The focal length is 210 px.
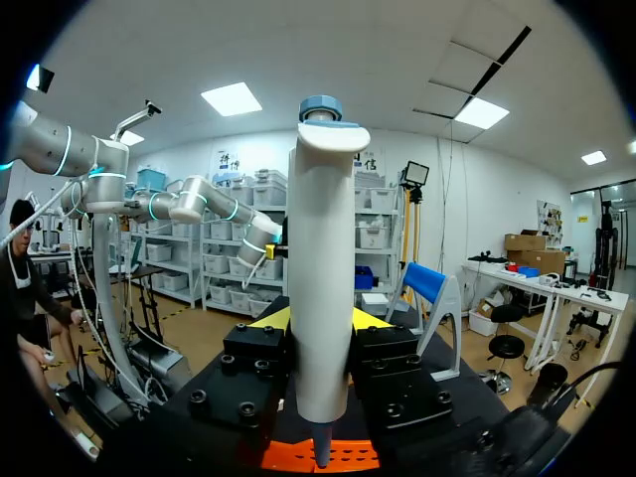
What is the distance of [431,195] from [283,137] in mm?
2278

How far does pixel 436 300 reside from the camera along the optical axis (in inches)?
14.69

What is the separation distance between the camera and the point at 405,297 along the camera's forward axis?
1957 mm

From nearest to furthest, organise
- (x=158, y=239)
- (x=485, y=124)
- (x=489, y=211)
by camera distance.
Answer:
(x=485, y=124), (x=489, y=211), (x=158, y=239)

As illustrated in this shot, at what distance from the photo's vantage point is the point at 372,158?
2.702 meters

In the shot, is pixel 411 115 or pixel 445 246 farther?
pixel 445 246

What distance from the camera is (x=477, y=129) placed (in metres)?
2.107

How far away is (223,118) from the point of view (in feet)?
7.879

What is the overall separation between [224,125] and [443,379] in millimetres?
3465

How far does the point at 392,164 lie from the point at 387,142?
0.341 metres

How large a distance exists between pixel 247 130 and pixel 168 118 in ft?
4.308

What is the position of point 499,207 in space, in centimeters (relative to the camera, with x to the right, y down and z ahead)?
(289.5, -41.2, 250.4)

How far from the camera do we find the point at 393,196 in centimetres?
212.9

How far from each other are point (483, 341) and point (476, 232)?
1.658 meters

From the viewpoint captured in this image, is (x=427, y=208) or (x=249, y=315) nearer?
(x=249, y=315)

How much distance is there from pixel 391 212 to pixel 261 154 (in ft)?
6.560

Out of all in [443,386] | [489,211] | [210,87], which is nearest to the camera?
[443,386]

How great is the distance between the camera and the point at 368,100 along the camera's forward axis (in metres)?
2.038

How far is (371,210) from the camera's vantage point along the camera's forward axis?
2.153 metres

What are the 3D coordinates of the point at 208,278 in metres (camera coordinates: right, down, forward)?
(-1.581, 0.641, 2.546)

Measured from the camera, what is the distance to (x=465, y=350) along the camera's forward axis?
1482 mm

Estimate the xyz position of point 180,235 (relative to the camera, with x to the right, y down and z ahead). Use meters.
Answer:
(-1.943, 0.036, 2.394)

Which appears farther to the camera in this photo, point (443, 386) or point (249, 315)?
point (249, 315)
